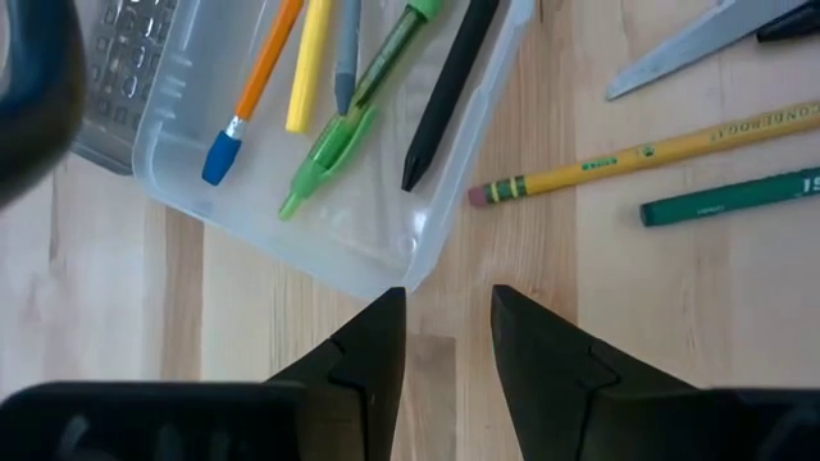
**Question:** Give me the in-plane correction for aiming the gripper at the yellow pencil located at column 796, row 119. (Unit: cm) Positive means right and down.
**Answer:** [+10.2, -4.6]

**Question:** Is the gripper pointing at the black pen located at column 470, row 42 tightly enough, meaning within 5 cm?
**Answer:** No.

**Question:** How far across, left or right, is the green pen located at column 346, row 129 from the jaws (cm)? Count right as positive.
**Answer:** -3.7

